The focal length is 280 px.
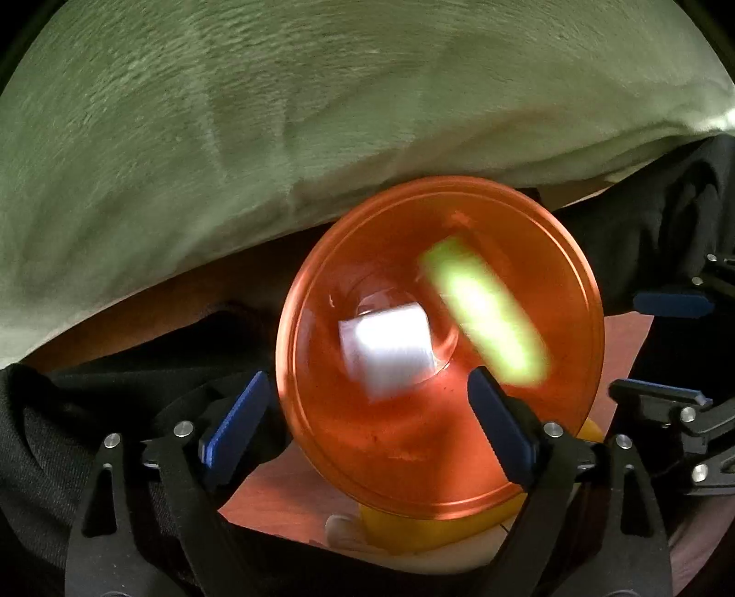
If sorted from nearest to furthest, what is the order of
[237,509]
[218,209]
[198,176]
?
[198,176] < [218,209] < [237,509]

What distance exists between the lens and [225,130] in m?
0.064

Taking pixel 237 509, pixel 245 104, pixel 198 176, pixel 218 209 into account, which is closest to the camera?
pixel 245 104

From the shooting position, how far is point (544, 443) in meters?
0.064

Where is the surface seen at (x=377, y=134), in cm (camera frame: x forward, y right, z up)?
(9.0, 0.3, 5.8)

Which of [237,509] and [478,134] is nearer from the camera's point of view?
[478,134]

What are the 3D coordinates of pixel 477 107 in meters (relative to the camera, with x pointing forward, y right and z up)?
(0.083, 0.041, 0.071)

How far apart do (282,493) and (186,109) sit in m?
0.584

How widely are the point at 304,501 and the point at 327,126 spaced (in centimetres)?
58.4

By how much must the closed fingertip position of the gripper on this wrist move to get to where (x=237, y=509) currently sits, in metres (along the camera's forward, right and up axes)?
(0.295, -0.277, -0.412)

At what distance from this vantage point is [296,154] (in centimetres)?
8.8

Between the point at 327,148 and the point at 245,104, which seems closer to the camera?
the point at 245,104

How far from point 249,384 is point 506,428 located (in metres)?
0.099

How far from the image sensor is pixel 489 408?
0.101 meters

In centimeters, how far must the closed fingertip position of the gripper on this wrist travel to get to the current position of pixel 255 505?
54.0

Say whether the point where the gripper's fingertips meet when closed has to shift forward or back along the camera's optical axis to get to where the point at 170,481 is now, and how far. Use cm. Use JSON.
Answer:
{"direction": "back", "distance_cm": 8.5}

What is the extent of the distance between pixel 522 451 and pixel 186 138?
0.439ft

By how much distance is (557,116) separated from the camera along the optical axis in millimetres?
91

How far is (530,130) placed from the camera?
0.332ft

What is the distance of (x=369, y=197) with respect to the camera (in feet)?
0.438

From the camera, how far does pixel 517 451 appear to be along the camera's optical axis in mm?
71

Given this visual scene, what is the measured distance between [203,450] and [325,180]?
0.343 ft

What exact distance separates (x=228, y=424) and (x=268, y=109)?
9.5cm

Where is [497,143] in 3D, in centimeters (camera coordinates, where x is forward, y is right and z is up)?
(10.9, 6.0, 7.3)

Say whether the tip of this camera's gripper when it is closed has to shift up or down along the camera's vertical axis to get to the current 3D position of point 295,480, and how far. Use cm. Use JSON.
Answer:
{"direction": "down", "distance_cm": 30.5}

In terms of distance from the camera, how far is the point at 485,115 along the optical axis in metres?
0.088
